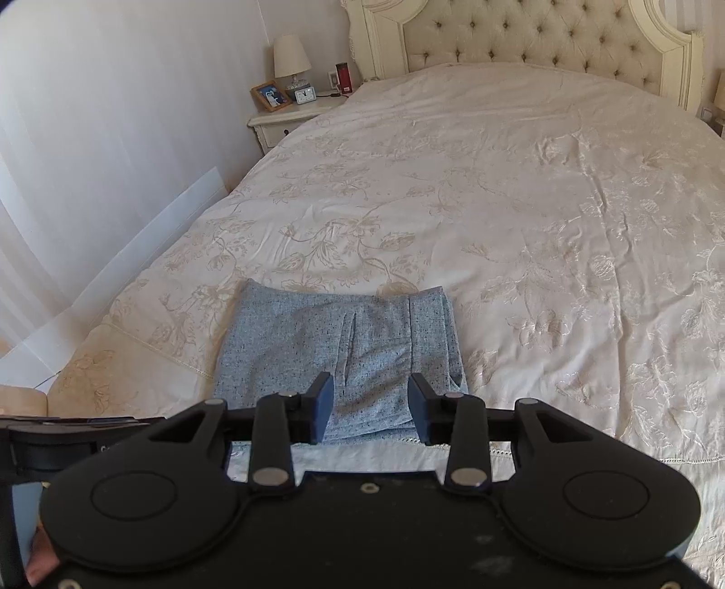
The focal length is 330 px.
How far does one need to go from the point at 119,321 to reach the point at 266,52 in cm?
202.5

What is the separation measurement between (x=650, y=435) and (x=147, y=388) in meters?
0.721

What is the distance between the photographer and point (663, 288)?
0.406 meters

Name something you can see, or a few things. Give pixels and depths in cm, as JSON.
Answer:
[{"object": "tufted headboard", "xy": [520, 41], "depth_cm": 121.2}, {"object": "lamp", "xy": [291, 61], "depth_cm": 165.5}, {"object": "nightstand", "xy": [290, 120], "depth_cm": 166.6}, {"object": "pants", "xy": [344, 344], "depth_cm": 43.5}]

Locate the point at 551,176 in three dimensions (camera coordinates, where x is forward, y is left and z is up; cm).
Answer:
(68.1, -41.5, 28.7)

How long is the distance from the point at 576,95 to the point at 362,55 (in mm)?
1199

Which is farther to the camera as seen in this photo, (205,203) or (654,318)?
(205,203)

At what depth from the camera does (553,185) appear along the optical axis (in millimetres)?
651

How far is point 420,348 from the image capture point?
416mm

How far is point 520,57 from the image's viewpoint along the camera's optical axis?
1.278 metres

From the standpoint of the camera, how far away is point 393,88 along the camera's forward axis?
1288 mm

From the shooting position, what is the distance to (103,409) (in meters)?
0.428

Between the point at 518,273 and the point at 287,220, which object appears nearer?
the point at 518,273

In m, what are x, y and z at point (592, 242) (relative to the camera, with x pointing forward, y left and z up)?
(0.507, -0.386, 0.100)

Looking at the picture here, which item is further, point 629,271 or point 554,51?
point 554,51

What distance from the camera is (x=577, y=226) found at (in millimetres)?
543

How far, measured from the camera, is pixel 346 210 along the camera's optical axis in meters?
0.679

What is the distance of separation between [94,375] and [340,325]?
0.505 meters
